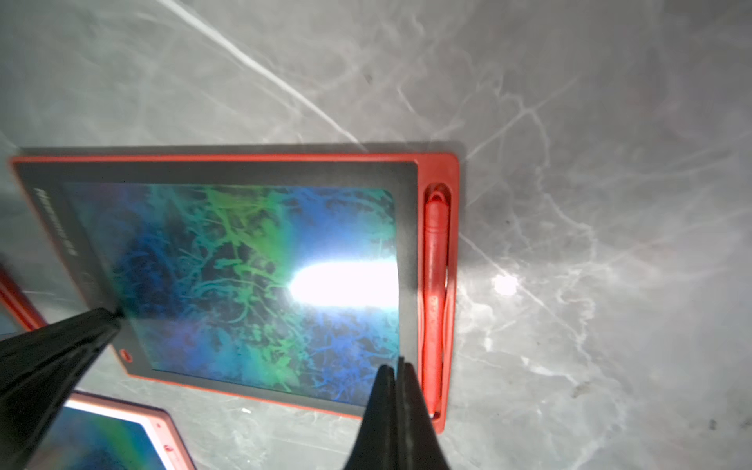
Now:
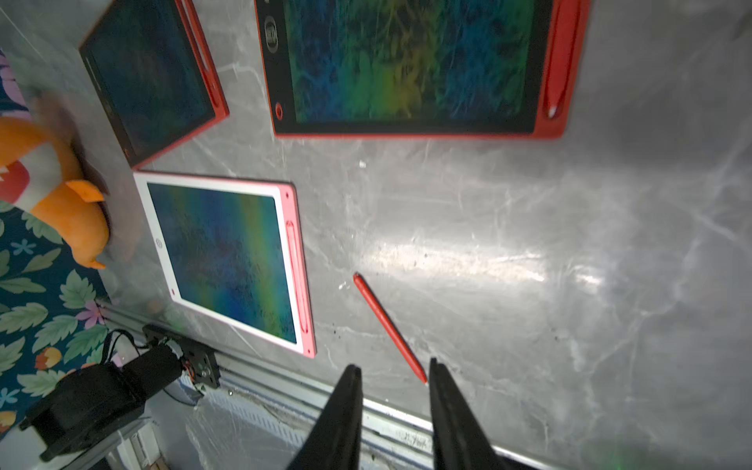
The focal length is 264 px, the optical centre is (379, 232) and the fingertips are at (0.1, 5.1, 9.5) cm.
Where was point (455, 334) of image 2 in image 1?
out of view
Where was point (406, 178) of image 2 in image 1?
[298, 429]
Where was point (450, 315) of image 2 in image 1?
out of view
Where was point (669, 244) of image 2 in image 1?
out of view
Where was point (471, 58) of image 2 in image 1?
[345, 360]
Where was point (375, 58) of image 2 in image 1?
[237, 338]
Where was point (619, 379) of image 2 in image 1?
out of view
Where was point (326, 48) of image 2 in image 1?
[172, 314]
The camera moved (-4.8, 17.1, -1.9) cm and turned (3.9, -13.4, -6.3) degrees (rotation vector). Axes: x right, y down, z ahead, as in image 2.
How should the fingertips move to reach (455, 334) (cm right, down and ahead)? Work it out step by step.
Match in image 1: out of view, so can't triangulate
Depth ~ 21.8 cm
Right of the camera ~ 6.3 cm
Down from the camera ~ 7.9 cm
Offset = (right, down, depth) - fingertips = (6.3, 7.9, 21.8) - (0.1, 5.1, 9.5) = (6.2, 2.8, 12.3) cm
Between the fingers? no
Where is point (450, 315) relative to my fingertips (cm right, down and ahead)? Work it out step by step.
Match in image 1: out of view, so can't triangulate
Depth ~ 21.5 cm
Right of the camera ~ 5.8 cm
Down from the camera ~ 6.3 cm
Offset = (right, down, depth) - fingertips = (5.8, 6.3, 21.5) - (0.1, 5.1, 9.5) = (5.7, 1.2, 12.0) cm
Between the fingers? no
